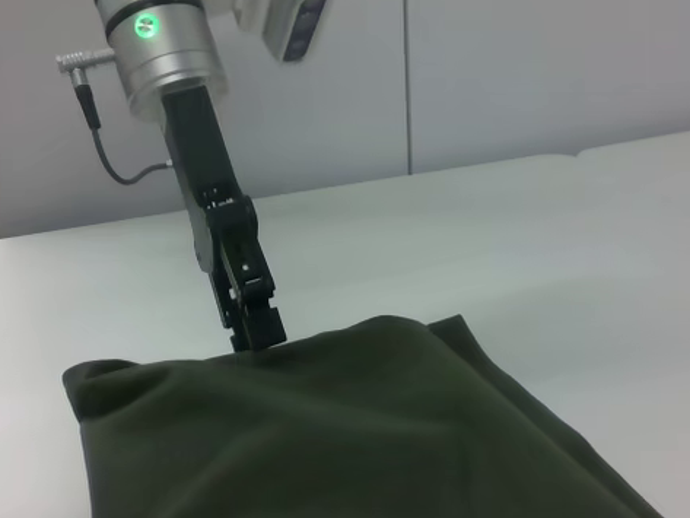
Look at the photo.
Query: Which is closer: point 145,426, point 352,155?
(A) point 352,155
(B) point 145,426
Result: (B)
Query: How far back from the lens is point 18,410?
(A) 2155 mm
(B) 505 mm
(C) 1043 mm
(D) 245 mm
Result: (B)
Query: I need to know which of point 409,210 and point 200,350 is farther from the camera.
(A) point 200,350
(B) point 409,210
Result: (B)
